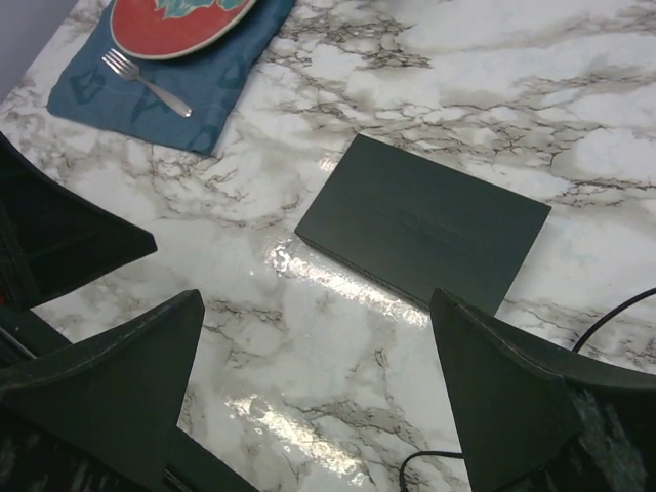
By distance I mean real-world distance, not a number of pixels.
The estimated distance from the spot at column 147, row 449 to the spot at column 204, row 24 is 18.9 inches.
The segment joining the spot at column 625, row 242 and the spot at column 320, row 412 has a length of 9.6 inches.
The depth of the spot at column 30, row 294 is 7.4 inches.
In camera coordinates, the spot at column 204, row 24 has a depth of 18.0 inches.
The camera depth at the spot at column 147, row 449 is 4.1 inches.
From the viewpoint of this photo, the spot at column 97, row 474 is 3.3 inches away.
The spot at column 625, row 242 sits 10.7 inches from the camera.
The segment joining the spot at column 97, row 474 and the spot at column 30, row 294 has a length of 5.6 inches.
